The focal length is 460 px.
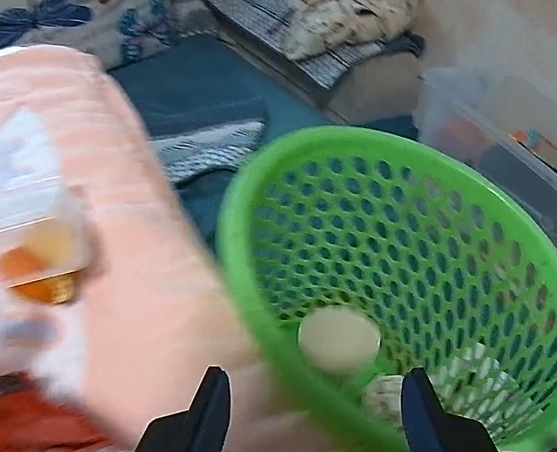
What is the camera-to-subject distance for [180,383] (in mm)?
206

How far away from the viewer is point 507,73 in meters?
0.809

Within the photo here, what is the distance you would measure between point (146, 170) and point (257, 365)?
0.169 m

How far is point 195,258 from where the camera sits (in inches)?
10.35

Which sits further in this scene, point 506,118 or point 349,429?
point 506,118

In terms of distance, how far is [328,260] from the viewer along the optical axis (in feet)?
1.437

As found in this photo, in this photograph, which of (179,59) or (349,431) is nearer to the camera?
(349,431)

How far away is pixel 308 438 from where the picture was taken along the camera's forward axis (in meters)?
0.192

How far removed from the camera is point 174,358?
0.703 feet

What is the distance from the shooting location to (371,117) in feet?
3.180

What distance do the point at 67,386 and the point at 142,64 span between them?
104.1 centimetres

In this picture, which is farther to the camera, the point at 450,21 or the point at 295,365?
the point at 450,21

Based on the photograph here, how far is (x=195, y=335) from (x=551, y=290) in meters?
0.272

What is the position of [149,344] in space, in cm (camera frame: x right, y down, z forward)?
(-6.5, 5.8, 21.8)

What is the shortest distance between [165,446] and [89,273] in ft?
0.592

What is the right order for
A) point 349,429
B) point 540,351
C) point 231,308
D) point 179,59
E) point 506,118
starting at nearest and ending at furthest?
point 349,429
point 231,308
point 540,351
point 506,118
point 179,59

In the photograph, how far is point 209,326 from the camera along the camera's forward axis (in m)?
0.230

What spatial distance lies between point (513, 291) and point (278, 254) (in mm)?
206

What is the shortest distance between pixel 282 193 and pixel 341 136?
66mm

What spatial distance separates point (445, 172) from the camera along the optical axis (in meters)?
0.372

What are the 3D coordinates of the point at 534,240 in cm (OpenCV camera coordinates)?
(20.8, 0.9, 33.8)

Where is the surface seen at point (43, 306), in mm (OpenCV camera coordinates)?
(-127, 40, 223)

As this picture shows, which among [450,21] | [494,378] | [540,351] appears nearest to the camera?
[540,351]
